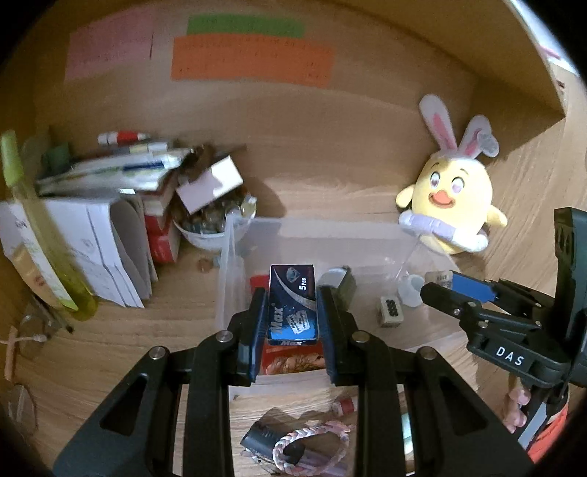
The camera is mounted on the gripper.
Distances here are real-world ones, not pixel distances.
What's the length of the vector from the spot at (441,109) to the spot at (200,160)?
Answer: approximately 37.5 centimeters
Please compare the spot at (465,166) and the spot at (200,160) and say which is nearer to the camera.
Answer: the spot at (200,160)
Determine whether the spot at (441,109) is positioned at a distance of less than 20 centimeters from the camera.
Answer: no
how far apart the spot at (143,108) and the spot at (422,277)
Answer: approximately 42.6 centimeters
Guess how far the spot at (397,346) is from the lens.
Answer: approximately 20.8 centimeters
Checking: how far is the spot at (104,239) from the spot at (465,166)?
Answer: approximately 46.4 centimeters
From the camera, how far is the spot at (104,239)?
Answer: approximately 13.7 centimeters
